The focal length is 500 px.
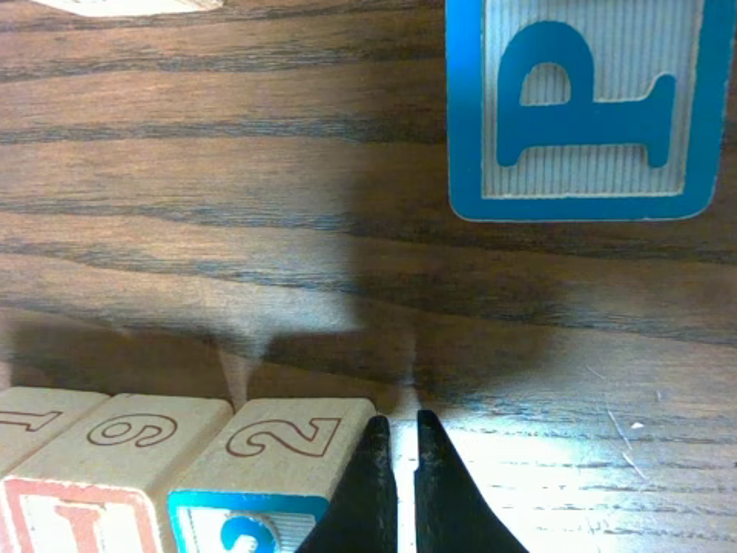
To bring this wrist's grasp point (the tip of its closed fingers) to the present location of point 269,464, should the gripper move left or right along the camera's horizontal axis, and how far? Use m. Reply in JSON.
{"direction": "left", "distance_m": 0.021}

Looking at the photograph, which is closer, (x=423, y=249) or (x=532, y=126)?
(x=532, y=126)

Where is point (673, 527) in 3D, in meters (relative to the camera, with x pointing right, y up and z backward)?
(0.062, -0.051, -0.098)

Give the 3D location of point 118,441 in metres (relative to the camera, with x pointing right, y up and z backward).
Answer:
(-0.048, -0.032, -0.098)

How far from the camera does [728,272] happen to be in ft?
0.273

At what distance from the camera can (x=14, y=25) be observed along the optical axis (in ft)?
0.326

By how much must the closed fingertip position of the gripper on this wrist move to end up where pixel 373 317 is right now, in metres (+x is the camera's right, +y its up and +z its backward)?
(-0.003, 0.026, -0.005)

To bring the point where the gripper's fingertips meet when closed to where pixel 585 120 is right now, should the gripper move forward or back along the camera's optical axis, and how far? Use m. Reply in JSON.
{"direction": "back", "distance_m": 0.040}

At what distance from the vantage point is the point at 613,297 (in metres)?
0.088

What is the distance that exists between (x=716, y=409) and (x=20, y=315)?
14.9 cm

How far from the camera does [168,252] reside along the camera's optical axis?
0.106 m

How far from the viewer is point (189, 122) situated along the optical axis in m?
0.097

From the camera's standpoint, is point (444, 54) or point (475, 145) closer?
point (475, 145)

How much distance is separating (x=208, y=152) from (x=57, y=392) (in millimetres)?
69

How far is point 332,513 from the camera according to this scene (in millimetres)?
61

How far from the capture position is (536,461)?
0.100 meters

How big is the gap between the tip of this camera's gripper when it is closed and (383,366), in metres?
0.018

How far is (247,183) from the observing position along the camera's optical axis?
98 mm

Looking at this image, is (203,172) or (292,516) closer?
(292,516)

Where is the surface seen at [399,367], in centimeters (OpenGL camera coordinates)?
(0.7, -1.9, -10.1)

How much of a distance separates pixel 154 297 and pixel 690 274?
4.16 inches

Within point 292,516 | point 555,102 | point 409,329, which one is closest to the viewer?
point 555,102

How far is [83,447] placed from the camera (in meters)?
0.096

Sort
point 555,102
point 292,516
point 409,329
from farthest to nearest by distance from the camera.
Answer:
point 409,329
point 292,516
point 555,102

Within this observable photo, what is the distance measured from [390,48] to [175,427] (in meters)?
0.083

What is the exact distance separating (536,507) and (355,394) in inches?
1.77

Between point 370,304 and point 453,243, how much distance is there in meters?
0.020
